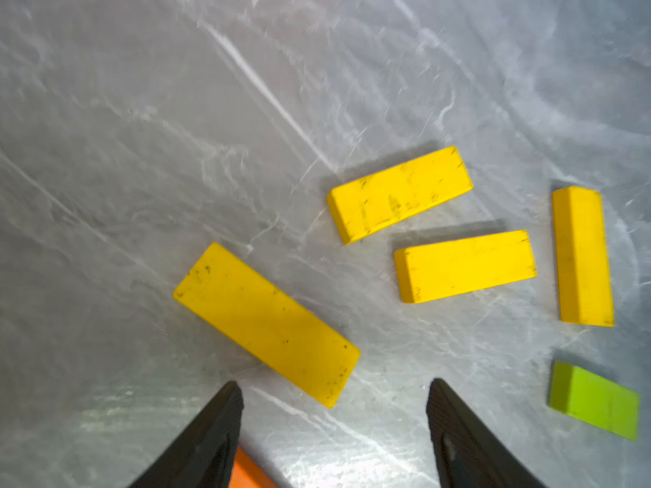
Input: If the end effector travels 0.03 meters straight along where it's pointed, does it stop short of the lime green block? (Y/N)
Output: Y
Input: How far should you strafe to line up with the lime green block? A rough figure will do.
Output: 0.16 meters to the right
